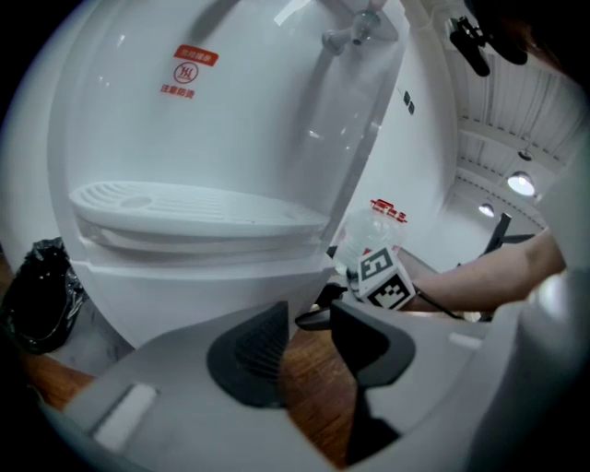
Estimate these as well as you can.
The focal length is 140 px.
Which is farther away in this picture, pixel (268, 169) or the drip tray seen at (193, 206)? Pixel (268, 169).
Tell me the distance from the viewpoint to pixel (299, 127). 11 centimeters.
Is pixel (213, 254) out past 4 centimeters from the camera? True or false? True.
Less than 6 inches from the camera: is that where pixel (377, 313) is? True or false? True.
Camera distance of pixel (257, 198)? 12 centimeters.
